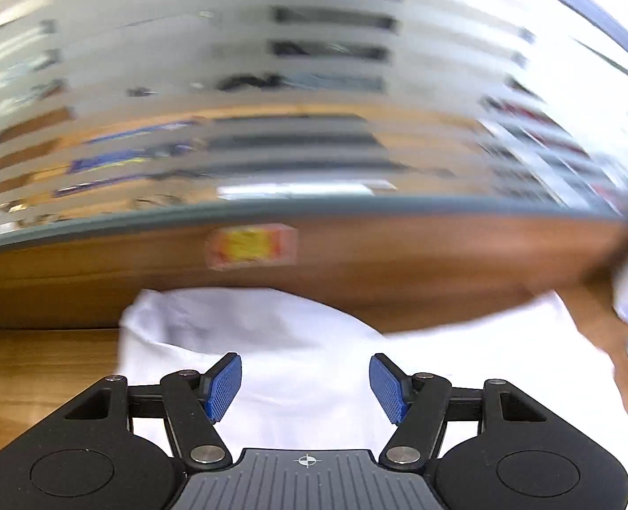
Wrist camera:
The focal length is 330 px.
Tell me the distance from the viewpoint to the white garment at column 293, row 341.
Relative to the camera, the white garment at column 293, row 341 sits at a depth of 0.283 meters.
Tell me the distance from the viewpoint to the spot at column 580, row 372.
Relative to the camera, the spot at column 580, row 372 sits at a depth of 0.317 meters.
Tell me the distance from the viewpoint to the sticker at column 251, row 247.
Relative to the camera, the sticker at column 251, row 247 sits at a depth of 0.281 meters.
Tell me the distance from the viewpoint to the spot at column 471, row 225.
Relative to the camera, the spot at column 471, row 225 sits at a depth of 0.301 meters.
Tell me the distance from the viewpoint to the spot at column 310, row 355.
Relative to the camera, the spot at column 310, row 355 sits at a depth of 0.268 meters.
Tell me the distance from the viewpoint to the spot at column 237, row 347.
Relative to the camera, the spot at column 237, row 347 sits at a depth of 0.277 meters.
